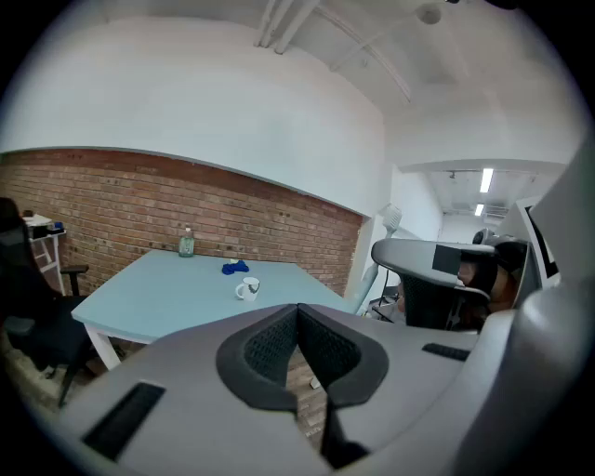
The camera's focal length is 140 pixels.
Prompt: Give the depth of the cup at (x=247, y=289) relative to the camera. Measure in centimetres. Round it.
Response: 57

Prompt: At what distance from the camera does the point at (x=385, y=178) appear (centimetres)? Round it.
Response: 158

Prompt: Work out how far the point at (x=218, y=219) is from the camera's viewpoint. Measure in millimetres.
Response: 1004

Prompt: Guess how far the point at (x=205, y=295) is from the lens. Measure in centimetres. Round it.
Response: 54

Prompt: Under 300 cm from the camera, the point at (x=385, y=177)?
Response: Yes

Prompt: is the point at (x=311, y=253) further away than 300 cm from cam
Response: No

